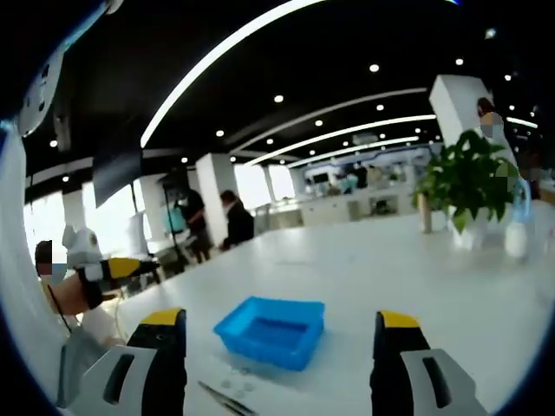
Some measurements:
Question: What is the distance between the camera and point (351, 295) (metres)? Reply in plain English.
Answer: Maybe 0.37 metres.

Question: Hey, which is nearer the camera, point (337, 212) or point (369, 360)? Reply in plain English.
Answer: The nearer one is point (369, 360).

Question: Point (146, 122) vs point (350, 182): is the first one nearer the camera? (Y/N)
Answer: Y.

Question: Please report how much more distance separates the camera from point (413, 143) than from point (163, 341). [metres] Reply in plain English.
Answer: Roughly 3.84 metres farther from the camera.

